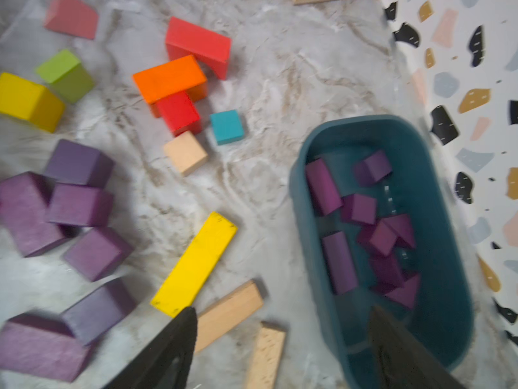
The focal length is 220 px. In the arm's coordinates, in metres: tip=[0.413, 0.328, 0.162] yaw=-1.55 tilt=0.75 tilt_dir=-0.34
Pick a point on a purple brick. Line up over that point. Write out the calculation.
Purple brick: pixel (34, 234)
Going straight down, the gripper lands at: (242, 276)
Error right in the picture ≈ -0.165 m
Error up in the picture ≈ 0.035 m
Picture right, in the arm's axes = (cos(yaw), sin(yaw)) = (cos(-1.55), sin(-1.55)) = (0.021, -1.000)
Picture up, in the arm's axes = (-sin(yaw), cos(yaw)) = (1.000, 0.021)
Move = error right · picture right + error up · picture up = -0.165 · (0.021, -1.000) + 0.035 · (1.000, 0.021) = (0.032, 0.166) m
New position = tip + move = (0.413, 0.328) + (0.032, 0.166) = (0.445, 0.494) m
Length of the move = √(0.032² + 0.166²) = 0.169 m
Lined up to begin with (within 0.02 m)? 0.169 ≥ 0.02, so no
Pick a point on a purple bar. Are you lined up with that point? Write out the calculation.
Purple bar: pixel (341, 266)
Going straight down, the gripper lands at: (242, 276)
Error right in the picture ≈ 0.104 m
Error up in the picture ≈ 0.009 m
Picture right, in the arm's axes = (cos(yaw), sin(yaw)) = (cos(-1.55), sin(-1.55)) = (0.021, -1.000)
Picture up, in the arm's axes = (-sin(yaw), cos(yaw)) = (1.000, 0.021)
Move = error right · picture right + error up · picture up = 0.104 · (0.021, -1.000) + 0.009 · (1.000, 0.021) = (0.011, -0.104) m
New position = tip + move = (0.413, 0.328) + (0.011, -0.104) = (0.424, 0.224) m
Length of the move = √(0.011² + (-0.104)²) = 0.105 m
Lined up (within 0.02 m)? 0.105 ≥ 0.02, so no
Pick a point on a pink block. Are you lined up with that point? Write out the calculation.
Pink block: pixel (71, 17)
Going straight down, the gripper lands at: (242, 276)
Error right in the picture ≈ -0.172 m
Error up in the picture ≈ 0.220 m
Picture right, in the arm's axes = (cos(yaw), sin(yaw)) = (cos(-1.55), sin(-1.55)) = (0.021, -1.000)
Picture up, in the arm's axes = (-sin(yaw), cos(yaw)) = (1.000, 0.021)
Move = error right · picture right + error up · picture up = -0.172 · (0.021, -1.000) + 0.220 · (1.000, 0.021) = (0.216, 0.177) m
New position = tip + move = (0.413, 0.328) + (0.216, 0.177) = (0.629, 0.505) m
Length of the move = √(0.216² + 0.177²) = 0.279 m
Lined up (within 0.02 m)? 0.279 ≥ 0.02, so no
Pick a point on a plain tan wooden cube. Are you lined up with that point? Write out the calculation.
Plain tan wooden cube: pixel (185, 151)
Going straight down, the gripper lands at: (242, 276)
Error right in the picture ≈ -0.063 m
Error up in the picture ≈ 0.109 m
Picture right, in the arm's axes = (cos(yaw), sin(yaw)) = (cos(-1.55), sin(-1.55)) = (0.021, -1.000)
Picture up, in the arm's axes = (-sin(yaw), cos(yaw)) = (1.000, 0.021)
Move = error right · picture right + error up · picture up = -0.063 · (0.021, -1.000) + 0.109 · (1.000, 0.021) = (0.108, 0.065) m
New position = tip + move = (0.413, 0.328) + (0.108, 0.065) = (0.521, 0.393) m
Length of the move = √(0.108² + 0.065²) = 0.126 m
Lined up (within 0.02 m)? 0.126 ≥ 0.02, so no
